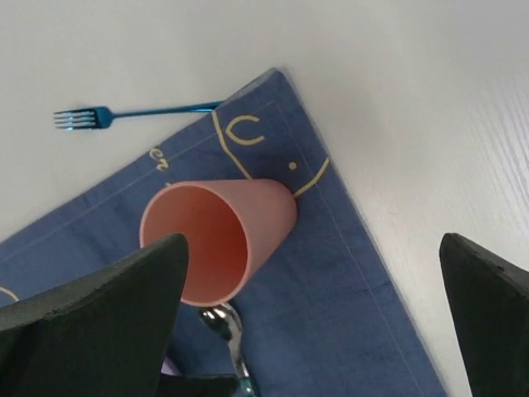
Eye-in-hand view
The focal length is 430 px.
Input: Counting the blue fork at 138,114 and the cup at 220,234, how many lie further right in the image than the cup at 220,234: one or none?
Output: None.
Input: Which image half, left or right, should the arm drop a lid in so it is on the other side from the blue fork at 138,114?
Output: Right.
